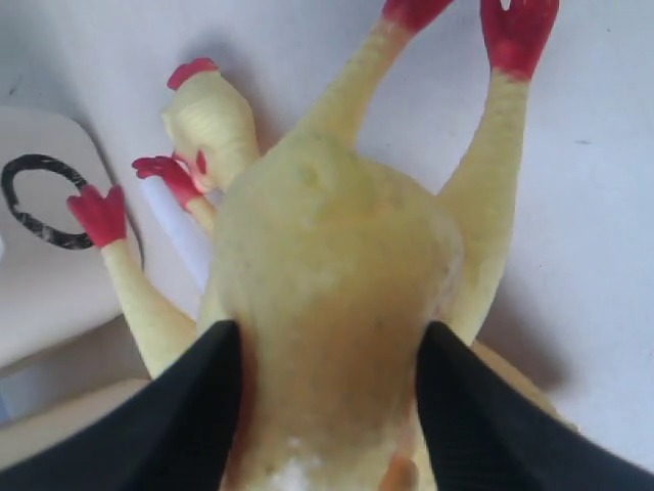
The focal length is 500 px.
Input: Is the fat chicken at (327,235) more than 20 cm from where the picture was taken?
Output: No.
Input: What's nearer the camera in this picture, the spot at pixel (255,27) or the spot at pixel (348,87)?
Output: The spot at pixel (348,87), I think.
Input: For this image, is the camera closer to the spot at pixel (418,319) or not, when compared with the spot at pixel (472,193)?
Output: Yes.
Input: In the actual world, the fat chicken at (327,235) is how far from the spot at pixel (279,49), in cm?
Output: It's about 20.5 cm.
